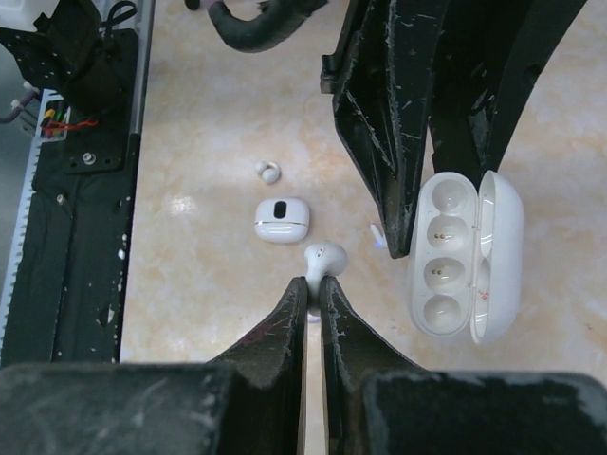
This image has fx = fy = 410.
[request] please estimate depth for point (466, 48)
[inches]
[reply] about 6.7 inches
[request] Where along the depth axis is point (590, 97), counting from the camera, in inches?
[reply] about 16.5 inches
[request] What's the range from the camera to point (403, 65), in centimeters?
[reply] about 14.4 centimeters
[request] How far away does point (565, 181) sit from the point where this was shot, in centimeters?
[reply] about 39.4 centimeters
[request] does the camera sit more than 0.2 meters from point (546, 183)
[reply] yes
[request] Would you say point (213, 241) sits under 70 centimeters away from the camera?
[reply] yes
